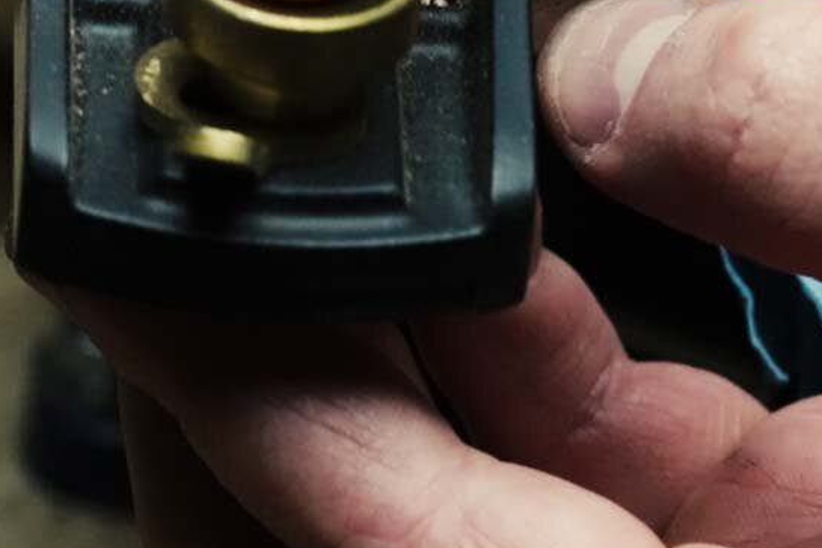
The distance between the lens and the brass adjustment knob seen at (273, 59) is 0.314 m.
